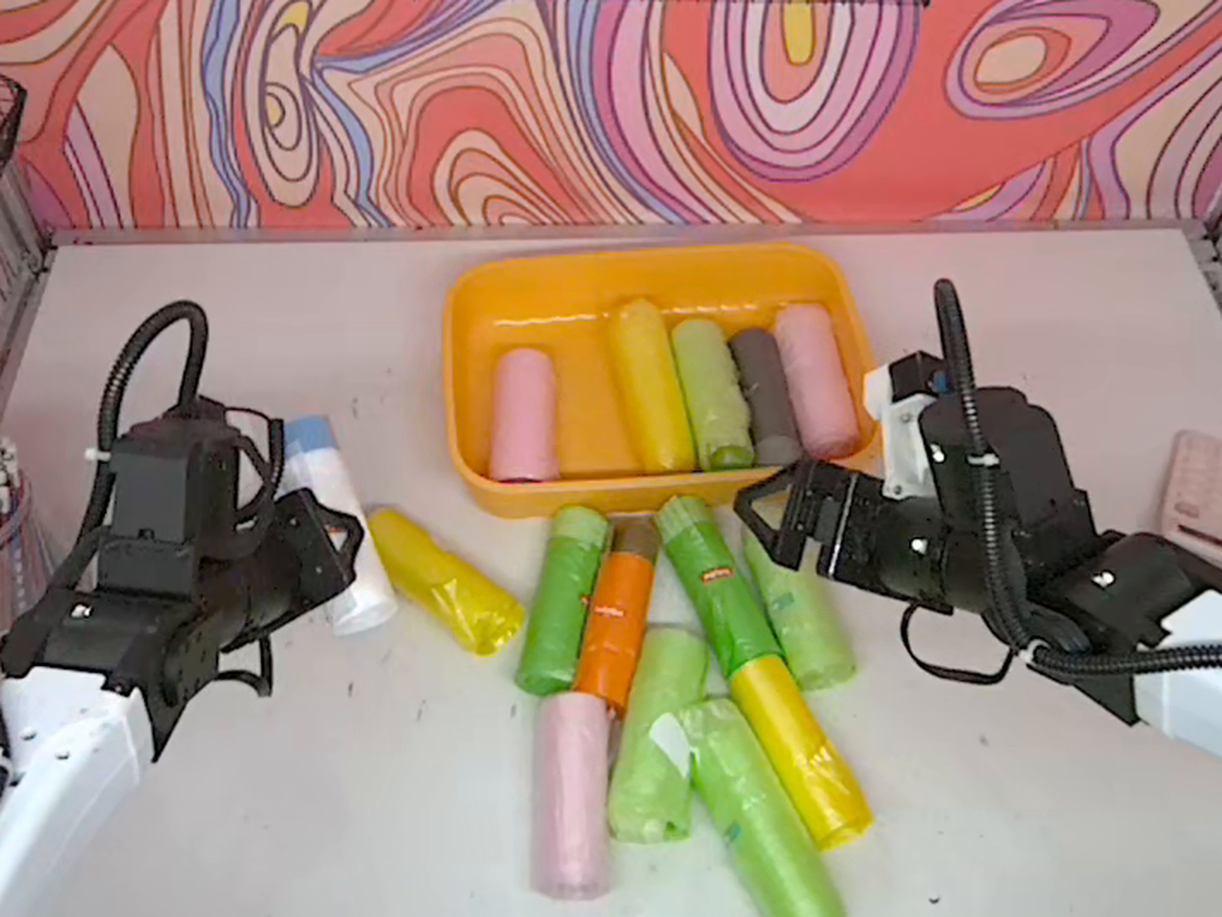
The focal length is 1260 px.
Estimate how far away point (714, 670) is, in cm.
92.1
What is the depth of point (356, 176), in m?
1.207
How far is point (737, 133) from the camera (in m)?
1.183
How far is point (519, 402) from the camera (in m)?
1.055
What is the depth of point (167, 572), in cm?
62.2
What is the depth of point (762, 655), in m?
0.908
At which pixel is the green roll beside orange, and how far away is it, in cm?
(567, 586), 94.8 cm
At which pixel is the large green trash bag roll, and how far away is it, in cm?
(780, 868), 81.4 cm
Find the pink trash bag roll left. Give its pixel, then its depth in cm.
(574, 734), 86.8 cm
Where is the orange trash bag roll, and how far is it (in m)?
(606, 667), 0.919 m
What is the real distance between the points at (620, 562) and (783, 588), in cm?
12.3
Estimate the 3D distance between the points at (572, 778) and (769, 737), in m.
0.140
